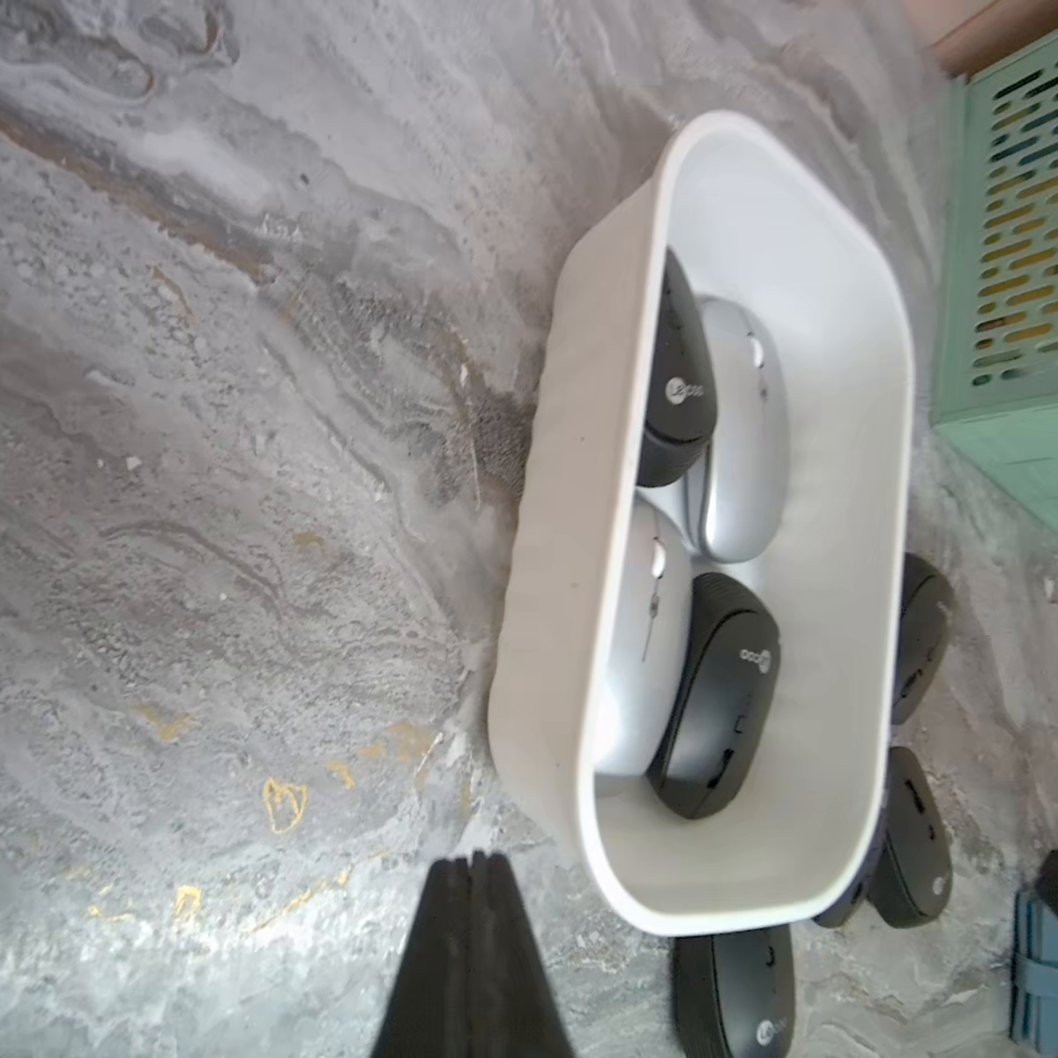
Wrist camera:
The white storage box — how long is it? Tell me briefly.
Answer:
Best guess, 0.239 m.
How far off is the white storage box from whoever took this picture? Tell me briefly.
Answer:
It's about 0.219 m away.
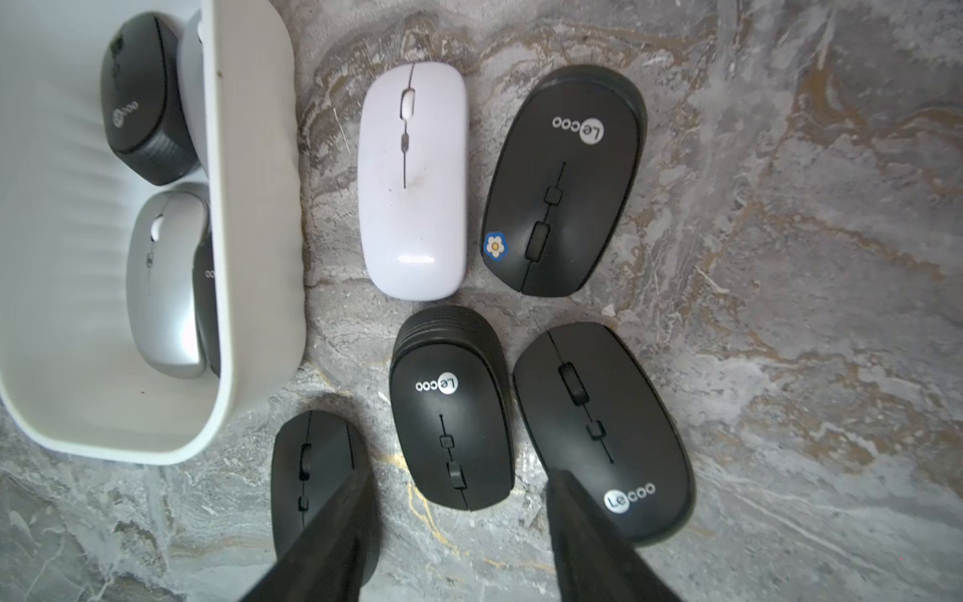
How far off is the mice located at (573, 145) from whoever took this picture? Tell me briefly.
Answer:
It's about 0.139 m away.
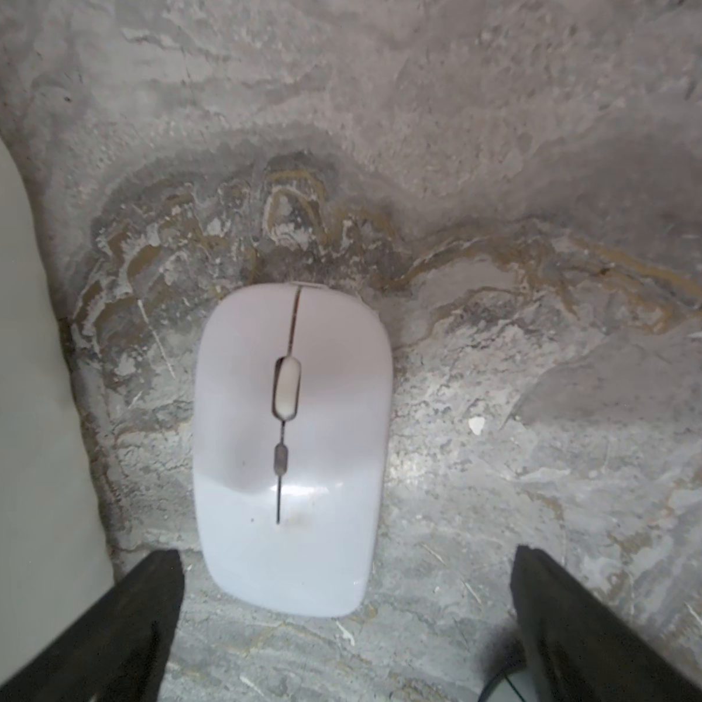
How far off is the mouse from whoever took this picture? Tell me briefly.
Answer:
It's about 0.104 m away.
